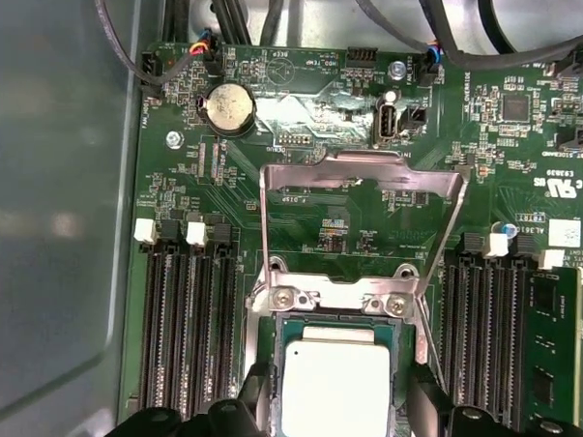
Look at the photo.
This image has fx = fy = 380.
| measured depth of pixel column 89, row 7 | 131 mm |
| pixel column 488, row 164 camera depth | 163 mm |
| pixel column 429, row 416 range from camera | 109 mm |
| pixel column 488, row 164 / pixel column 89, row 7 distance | 164 mm |
